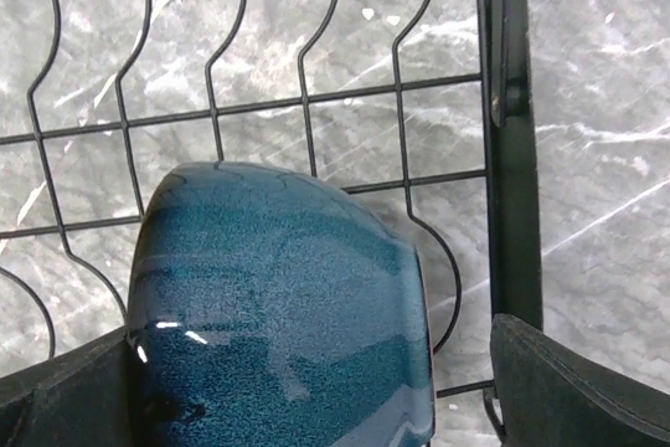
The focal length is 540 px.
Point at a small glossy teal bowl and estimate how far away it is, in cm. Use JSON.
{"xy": [277, 324], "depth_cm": 12.3}
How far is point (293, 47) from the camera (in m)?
0.222
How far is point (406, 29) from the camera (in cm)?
21.9
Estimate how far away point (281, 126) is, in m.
0.229
